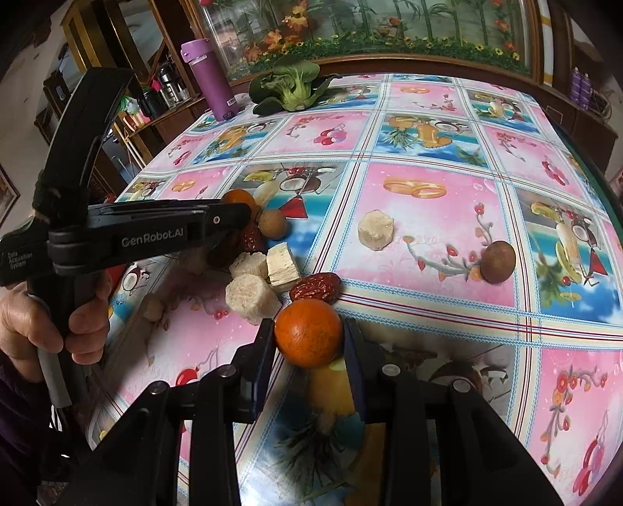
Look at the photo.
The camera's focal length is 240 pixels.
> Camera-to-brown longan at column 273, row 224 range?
166 mm.
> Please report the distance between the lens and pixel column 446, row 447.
47 mm.
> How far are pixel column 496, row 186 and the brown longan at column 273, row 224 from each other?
198 mm.
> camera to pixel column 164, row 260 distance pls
205 mm.
